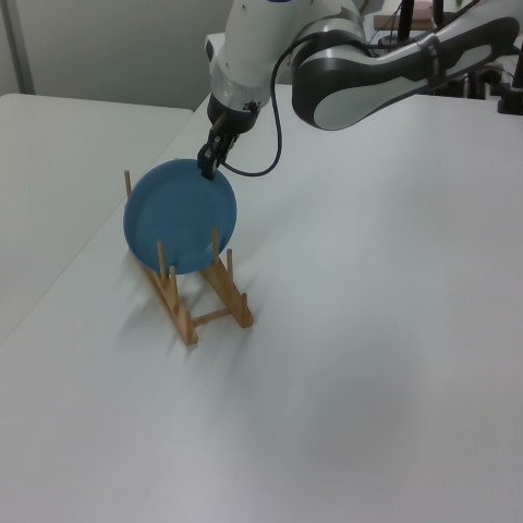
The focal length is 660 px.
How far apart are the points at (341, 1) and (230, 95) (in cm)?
17.8
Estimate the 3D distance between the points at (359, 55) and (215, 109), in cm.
22.5
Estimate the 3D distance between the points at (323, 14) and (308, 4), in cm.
2.8
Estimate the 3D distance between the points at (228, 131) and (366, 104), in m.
0.23
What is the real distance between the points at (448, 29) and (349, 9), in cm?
12.9
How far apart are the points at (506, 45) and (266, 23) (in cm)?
27.3
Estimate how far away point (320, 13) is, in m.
0.80
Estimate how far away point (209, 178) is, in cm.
106.7
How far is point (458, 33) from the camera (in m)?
0.74
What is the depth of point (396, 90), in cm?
78.1
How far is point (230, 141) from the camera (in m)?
0.99
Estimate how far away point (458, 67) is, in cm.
76.7
